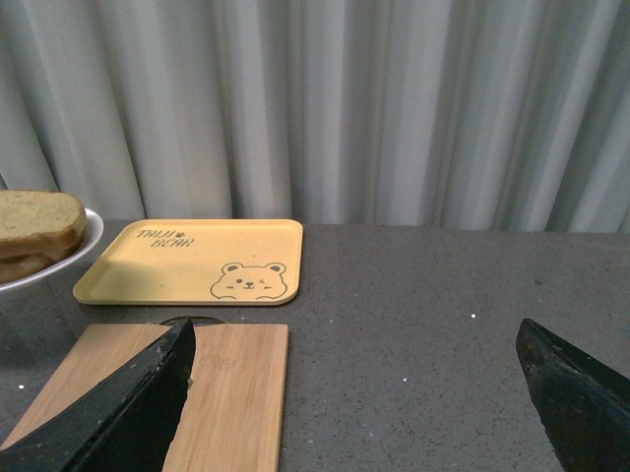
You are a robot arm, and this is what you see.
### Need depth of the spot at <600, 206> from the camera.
~66.2 centimetres

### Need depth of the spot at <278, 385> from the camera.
~38.0 centimetres

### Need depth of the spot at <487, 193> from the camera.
~68.4 centimetres

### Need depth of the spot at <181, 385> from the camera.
~9.1 centimetres

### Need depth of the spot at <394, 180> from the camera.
~70.0 centimetres

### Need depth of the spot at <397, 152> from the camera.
~67.5 centimetres

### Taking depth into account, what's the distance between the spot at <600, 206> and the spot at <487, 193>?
~18.8 centimetres

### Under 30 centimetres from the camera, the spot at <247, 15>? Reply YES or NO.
NO

